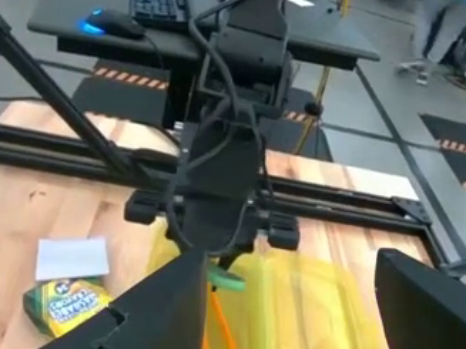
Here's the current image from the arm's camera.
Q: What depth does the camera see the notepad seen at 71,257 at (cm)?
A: 53.4
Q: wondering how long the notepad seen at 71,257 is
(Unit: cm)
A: 7.6
